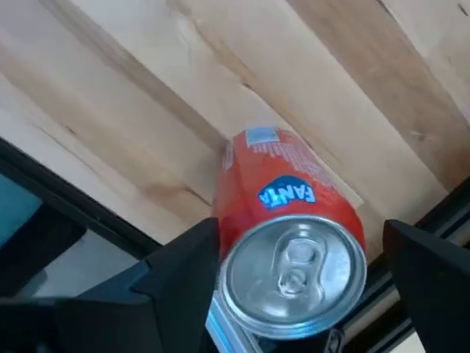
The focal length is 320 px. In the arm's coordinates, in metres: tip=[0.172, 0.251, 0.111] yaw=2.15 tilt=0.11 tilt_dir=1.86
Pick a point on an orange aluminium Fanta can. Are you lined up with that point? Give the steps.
Orange aluminium Fanta can: at (288, 235)
Going straight down, the gripper lands at: (310, 231)
Gap right in the image ~ -0.008 m
Gap up in the image ~ -0.001 m
Image right, in the arm's axes = (cos(yaw), sin(yaw)) = (cos(2.15), sin(2.15)) = (-0.547, 0.837)
Image up, in the arm's axes = (-sin(yaw), cos(yaw)) = (-0.837, -0.547)
Move = gap right * image right + gap up * image up = -0.008 * (-0.547, 0.837) + (-0.001) * (-0.837, -0.547) = (0.005, -0.006) m
New position = tip + move = (0.172, 0.251) + (0.005, -0.006) = (0.177, 0.245) m
Distance to move = sqrt(0.005**2 + (-0.006)**2) = 0.008 m
Lined up (within 0.02 m)? 0.008 < 0.02, so yes
